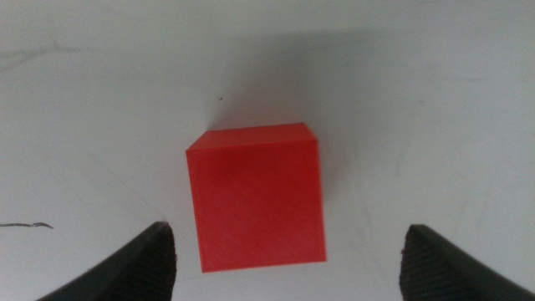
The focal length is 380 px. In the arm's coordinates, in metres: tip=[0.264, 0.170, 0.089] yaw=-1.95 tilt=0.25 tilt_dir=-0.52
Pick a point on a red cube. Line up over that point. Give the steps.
Red cube: at (254, 196)
Spot straight below the gripper: (280, 231)
Error right in the image ≈ -0.010 m
Error up in the image ≈ 0.013 m
Image right, in the arm's axes = (cos(yaw), sin(yaw)) = (cos(-1.95), sin(-1.95)) = (-0.370, -0.929)
Image up, in the arm's axes = (-sin(yaw), cos(yaw)) = (0.929, -0.370)
Move = error right · image right + error up · image up = -0.010 · (-0.370, -0.929) + 0.013 · (0.929, -0.370) = (0.016, 0.004) m
Target = tip + move = (0.264, 0.170) + (0.016, 0.004) = (0.280, 0.174) m
Length of the move = √(0.016² + 0.004²) = 0.016 m
Lined up before moving (within 0.02 m)? 0.016 < 0.02, so yes
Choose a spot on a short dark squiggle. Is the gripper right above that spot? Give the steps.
Short dark squiggle: at (20, 225)
Spot straight below the gripper: (280, 231)
Error right in the image ≈ -0.125 m
Error up in the image ≈ -0.010 m
Image right, in the arm's axes = (cos(yaw), sin(yaw)) = (cos(-1.95), sin(-1.95)) = (-0.370, -0.929)
Image up, in the arm's axes = (-sin(yaw), cos(yaw)) = (0.929, -0.370)
Move = error right · image right + error up · image up = -0.125 · (-0.370, -0.929) + (-0.010) · (0.929, -0.370) = (0.037, 0.120) m
Target = tip + move = (0.264, 0.170) + (0.037, 0.120) = (0.301, 0.290) m
Length of the move = √(0.037² + 0.120²) = 0.126 m
Lined up (within 0.02 m)? 0.126 ≥ 0.02, so no
